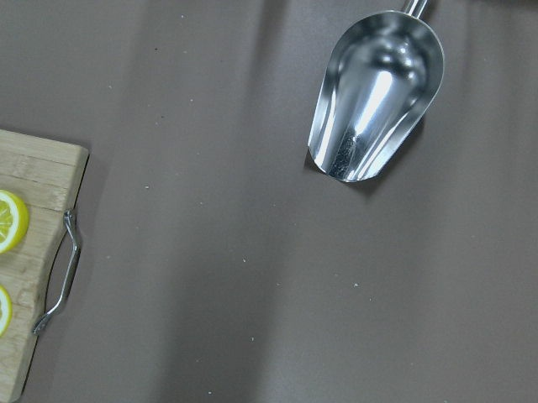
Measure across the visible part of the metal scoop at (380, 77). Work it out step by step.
Real span ≈ 15.0 cm
Edge pixels: (320, 168), (419, 19)
Span in pixels = √((419 - 320)² + (168 - 19)²) = 179 px
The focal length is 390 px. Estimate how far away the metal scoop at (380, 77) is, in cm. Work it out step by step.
Depth = focal length · real span / span in pixels = 390 · 15.0 / 179 = 32.7 cm
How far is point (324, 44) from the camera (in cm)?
38.4
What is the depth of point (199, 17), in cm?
39.8
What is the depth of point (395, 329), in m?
0.34
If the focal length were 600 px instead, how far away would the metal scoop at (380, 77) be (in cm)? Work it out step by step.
Depth = focal length · real span / span in pixels = 600 · 15.0 / 179 = 50.3 cm
